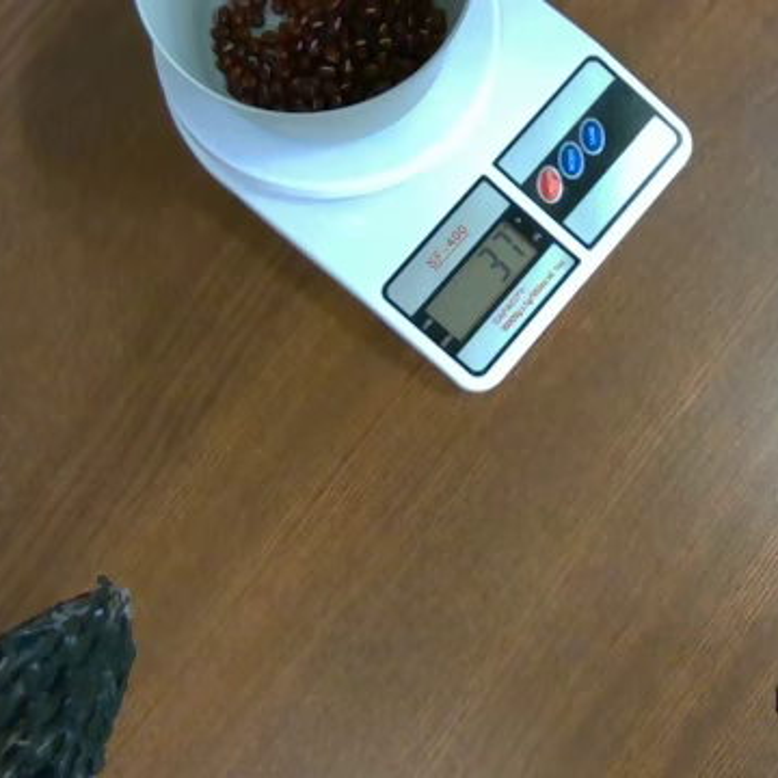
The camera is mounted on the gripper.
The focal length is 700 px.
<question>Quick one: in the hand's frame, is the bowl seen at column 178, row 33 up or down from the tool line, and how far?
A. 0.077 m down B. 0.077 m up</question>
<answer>B</answer>
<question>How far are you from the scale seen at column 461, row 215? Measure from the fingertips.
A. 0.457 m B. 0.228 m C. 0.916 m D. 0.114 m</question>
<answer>B</answer>
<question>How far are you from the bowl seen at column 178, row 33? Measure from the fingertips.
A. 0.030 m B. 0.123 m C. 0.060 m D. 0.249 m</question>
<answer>D</answer>
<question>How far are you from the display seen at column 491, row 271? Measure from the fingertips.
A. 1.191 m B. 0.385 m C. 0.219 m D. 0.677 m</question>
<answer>C</answer>
